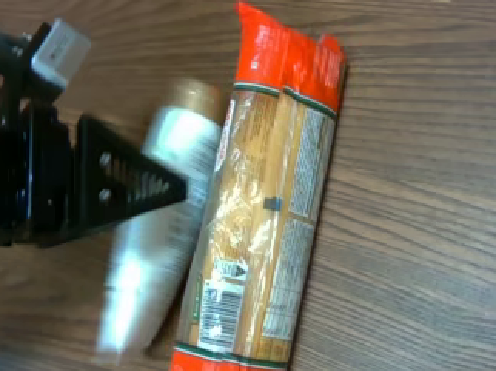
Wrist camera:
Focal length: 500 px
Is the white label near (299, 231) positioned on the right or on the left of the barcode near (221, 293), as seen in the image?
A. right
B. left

A.

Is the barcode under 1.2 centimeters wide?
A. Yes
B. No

B.

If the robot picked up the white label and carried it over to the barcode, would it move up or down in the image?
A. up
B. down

B.

